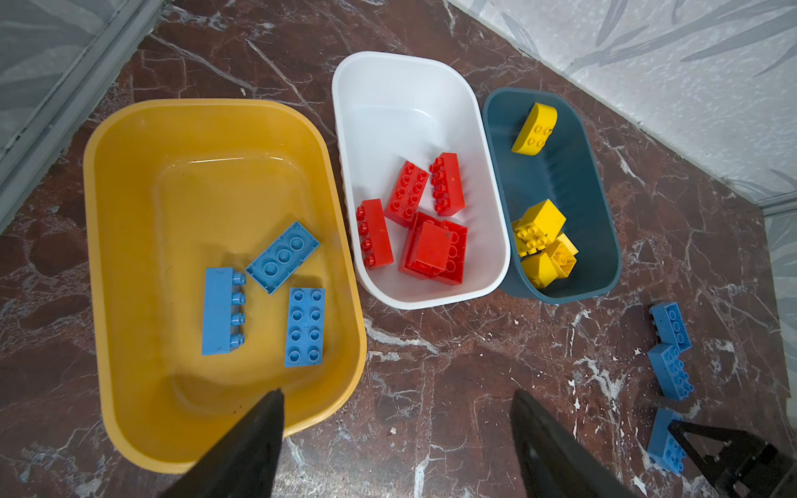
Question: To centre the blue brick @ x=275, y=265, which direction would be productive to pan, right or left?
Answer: Left

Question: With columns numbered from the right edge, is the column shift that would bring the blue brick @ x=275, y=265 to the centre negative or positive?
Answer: Negative

